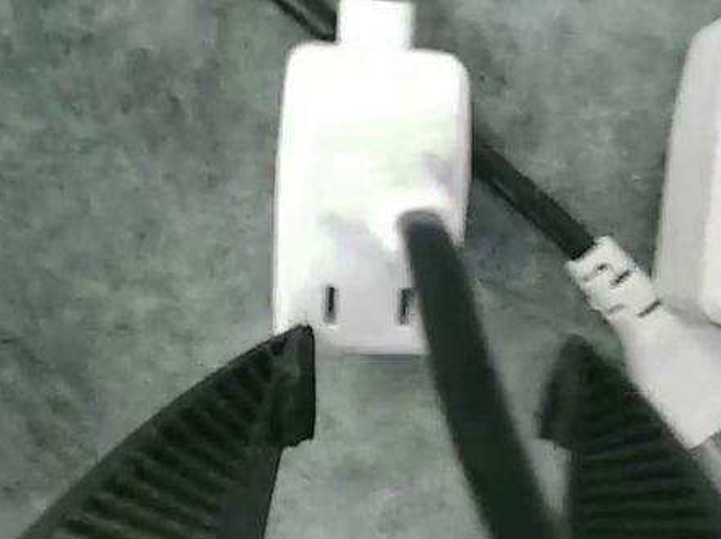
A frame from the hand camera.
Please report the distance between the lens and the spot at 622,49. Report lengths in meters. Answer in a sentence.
I'd say 0.127 meters.
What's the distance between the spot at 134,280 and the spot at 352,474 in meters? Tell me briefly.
Around 0.058 meters, point to point.
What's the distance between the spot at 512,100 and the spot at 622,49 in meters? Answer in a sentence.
It comes to 0.021 meters.
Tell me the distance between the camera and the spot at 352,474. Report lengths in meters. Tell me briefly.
0.150 meters, roughly.
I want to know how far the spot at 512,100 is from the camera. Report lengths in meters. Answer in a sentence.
It's 0.130 meters away.
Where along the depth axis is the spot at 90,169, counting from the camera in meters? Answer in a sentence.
I'd estimate 0.138 meters.
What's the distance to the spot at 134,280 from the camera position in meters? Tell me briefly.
0.143 meters from the camera.
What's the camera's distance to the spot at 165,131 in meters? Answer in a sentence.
I'd say 0.135 meters.
